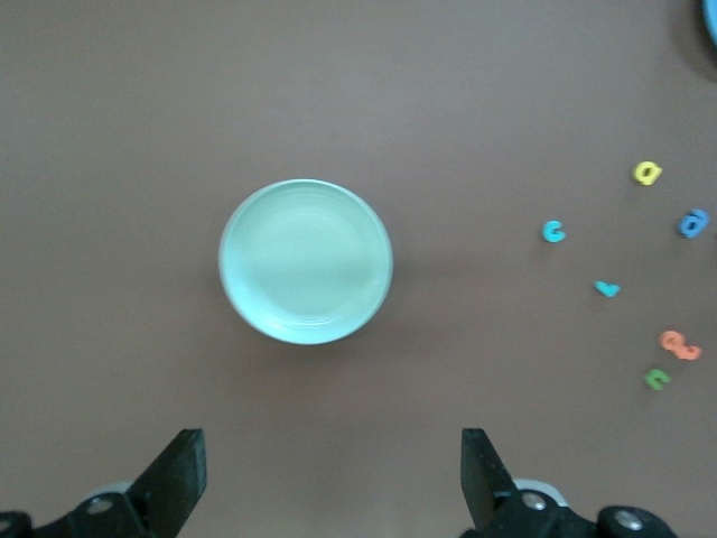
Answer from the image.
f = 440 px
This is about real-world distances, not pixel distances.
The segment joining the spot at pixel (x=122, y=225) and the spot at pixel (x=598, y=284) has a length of 58.6 cm.
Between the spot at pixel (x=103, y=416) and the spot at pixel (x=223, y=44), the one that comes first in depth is the spot at pixel (x=223, y=44).
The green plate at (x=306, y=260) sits 52.2 cm from the camera.
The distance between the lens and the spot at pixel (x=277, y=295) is 53.0 cm.
